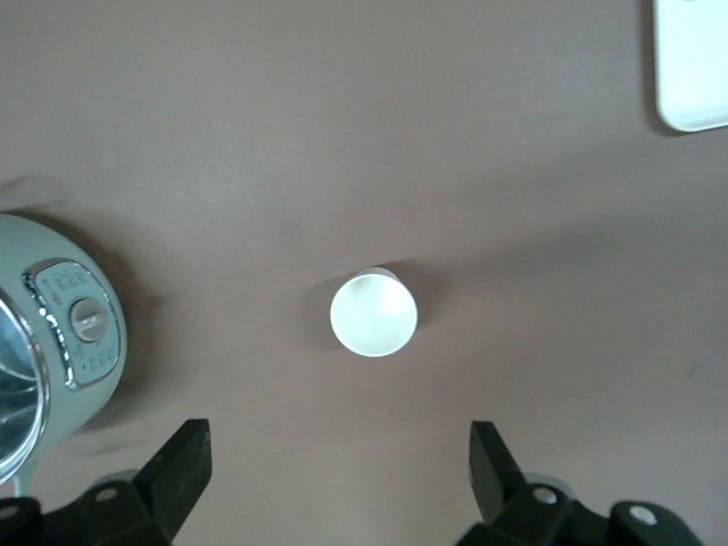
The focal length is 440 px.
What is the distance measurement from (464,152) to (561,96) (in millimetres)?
106

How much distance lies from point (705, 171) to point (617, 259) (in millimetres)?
119

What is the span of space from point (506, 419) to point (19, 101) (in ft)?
2.02

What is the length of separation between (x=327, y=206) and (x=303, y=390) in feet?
0.69

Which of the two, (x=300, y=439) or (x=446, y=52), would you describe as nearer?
(x=446, y=52)

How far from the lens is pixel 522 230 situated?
0.45 meters

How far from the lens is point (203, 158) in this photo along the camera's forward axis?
44.9 centimetres

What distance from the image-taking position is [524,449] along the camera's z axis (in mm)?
509

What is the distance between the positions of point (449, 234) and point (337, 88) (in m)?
0.18

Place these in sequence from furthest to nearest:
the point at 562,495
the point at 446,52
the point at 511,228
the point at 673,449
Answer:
1. the point at 673,449
2. the point at 511,228
3. the point at 446,52
4. the point at 562,495

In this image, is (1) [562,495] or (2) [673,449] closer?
(1) [562,495]

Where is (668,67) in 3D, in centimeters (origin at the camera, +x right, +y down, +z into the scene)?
(28.4, -19.9, 41.3)

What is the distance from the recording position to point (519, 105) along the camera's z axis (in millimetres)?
428

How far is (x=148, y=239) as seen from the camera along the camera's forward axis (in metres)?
0.47

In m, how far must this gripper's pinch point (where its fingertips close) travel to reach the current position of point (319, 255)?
0.32

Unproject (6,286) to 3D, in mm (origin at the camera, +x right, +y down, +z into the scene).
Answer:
(-291, 7, 353)

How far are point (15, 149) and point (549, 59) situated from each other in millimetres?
545

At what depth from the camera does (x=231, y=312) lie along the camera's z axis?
48.3cm

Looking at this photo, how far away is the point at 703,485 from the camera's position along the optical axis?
512mm

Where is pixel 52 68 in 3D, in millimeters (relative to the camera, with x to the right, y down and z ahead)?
(-312, -207, 434)

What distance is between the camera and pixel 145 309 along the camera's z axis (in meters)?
0.49

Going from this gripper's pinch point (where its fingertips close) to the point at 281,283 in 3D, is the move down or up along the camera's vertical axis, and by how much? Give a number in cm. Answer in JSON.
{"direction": "up", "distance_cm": 5.6}

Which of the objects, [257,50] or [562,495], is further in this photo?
[257,50]

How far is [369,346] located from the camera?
407 mm

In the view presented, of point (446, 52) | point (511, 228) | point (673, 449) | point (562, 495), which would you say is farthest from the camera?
point (673, 449)

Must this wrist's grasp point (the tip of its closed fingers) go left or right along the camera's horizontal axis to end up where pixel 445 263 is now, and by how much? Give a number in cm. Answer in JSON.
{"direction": "right", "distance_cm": 9.2}

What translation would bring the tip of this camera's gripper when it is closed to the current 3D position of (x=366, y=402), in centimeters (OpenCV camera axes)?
(0.9, 7.9, 33.8)
